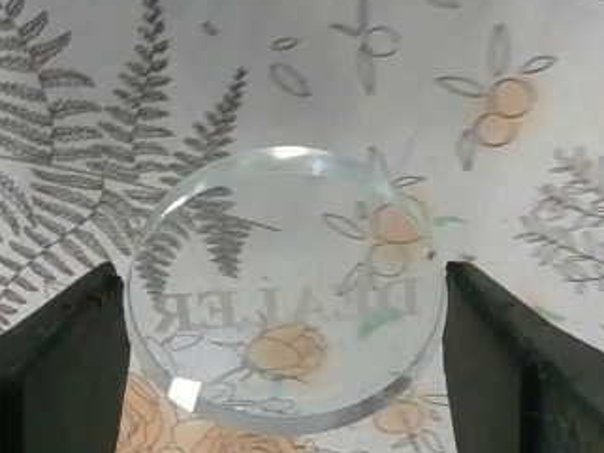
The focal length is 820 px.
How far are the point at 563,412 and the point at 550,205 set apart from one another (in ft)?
0.374

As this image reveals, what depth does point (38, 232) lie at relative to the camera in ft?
0.626

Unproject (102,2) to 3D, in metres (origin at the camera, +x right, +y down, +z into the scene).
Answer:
(-0.041, -0.046, 0.165)

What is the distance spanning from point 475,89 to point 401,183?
2.7 cm

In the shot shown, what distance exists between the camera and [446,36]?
17.0cm

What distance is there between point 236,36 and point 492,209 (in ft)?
0.234

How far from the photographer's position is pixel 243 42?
16.9 centimetres

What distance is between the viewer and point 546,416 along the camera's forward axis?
8.7 cm

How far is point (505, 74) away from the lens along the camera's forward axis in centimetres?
17.4

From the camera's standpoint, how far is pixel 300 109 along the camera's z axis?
0.580 ft

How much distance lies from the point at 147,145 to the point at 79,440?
3.29 inches

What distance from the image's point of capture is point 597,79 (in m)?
0.175

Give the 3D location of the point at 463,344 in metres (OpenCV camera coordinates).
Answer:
(0.025, 0.018, 0.129)

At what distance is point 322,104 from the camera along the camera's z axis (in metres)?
0.176

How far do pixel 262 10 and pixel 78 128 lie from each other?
4.9 centimetres

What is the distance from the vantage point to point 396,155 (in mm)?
183

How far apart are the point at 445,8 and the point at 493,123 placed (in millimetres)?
29

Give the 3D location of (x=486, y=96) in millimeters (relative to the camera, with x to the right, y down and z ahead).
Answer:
(40, -28, 176)
